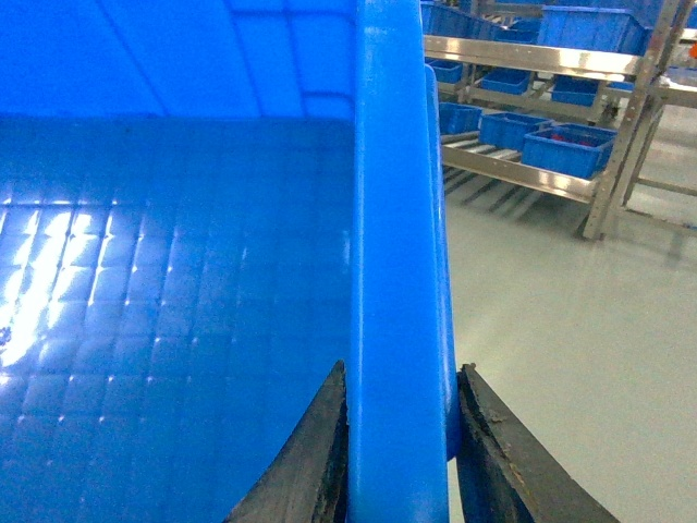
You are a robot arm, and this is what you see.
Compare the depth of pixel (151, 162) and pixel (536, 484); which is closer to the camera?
Closer: pixel (536, 484)
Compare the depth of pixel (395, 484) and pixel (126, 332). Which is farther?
Pixel (126, 332) is further.
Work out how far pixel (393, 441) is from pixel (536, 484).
Just about 2.2 centimeters.
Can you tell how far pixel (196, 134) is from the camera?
It's 28.2 centimeters away.
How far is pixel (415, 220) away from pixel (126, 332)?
I'd say 20.5 centimeters.
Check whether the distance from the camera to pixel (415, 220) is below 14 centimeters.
Yes.
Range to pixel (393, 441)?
It's 7.4 centimeters away.
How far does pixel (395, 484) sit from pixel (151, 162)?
roughly 26.6 centimeters
